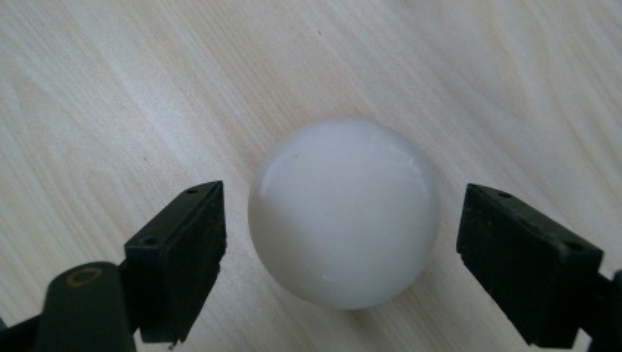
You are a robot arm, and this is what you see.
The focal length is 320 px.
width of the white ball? 63 mm
